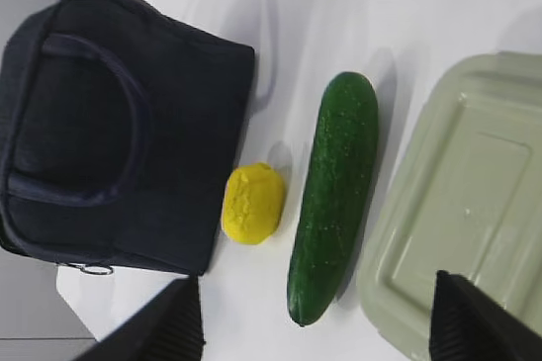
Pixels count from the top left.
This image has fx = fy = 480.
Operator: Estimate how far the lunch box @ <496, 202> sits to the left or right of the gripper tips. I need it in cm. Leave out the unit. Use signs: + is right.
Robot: +7.7
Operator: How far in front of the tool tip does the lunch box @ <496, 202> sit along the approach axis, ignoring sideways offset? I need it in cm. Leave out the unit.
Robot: 8.2
